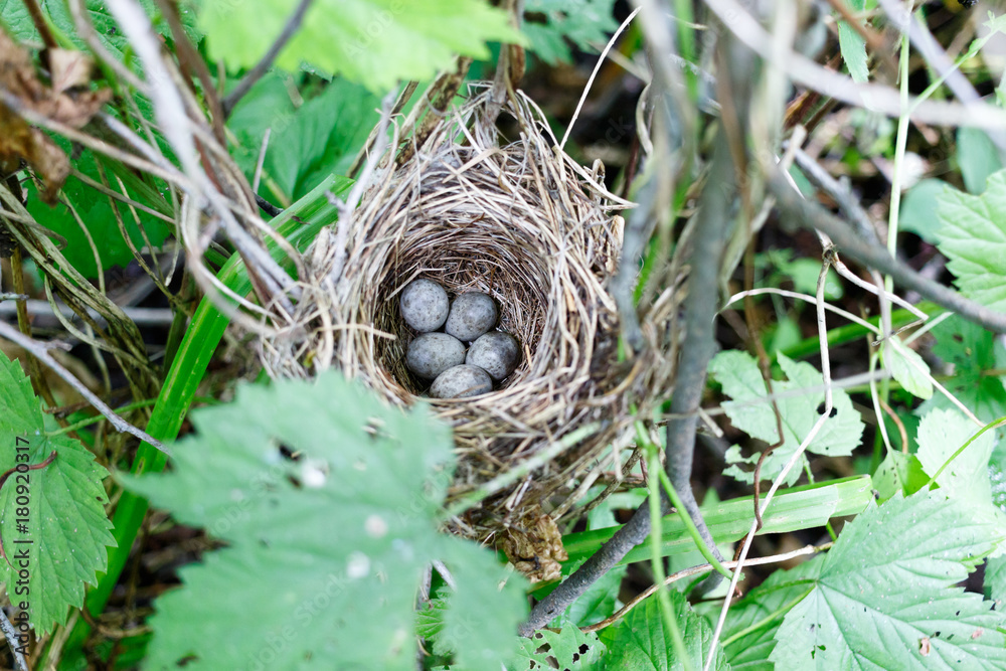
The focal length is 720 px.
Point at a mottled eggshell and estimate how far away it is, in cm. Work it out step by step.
Pixel: (461, 382)
Opposite edges: (430, 387), (490, 378)
Apparent size = √((490 − 430)² + (387 − 378)²) = 61 px
Actual size ≈ 2.0 cm
Distance from the camera = focal length × actual size ÷ apparent size = 720 × 2.0 ÷ 61 = 23.6 cm
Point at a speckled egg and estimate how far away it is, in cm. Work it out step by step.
Pixel: (434, 354)
Opposite edges: (405, 360), (464, 347)
Apparent size = √((464 − 405)² + (360 − 347)²) = 60 px
Actual size ≈ 2.1 cm
Distance from the camera = focal length × actual size ÷ apparent size = 720 × 2.1 ÷ 60 = 25.2 cm
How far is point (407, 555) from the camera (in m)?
0.14
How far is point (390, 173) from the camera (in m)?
0.20
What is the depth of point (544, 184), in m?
0.22
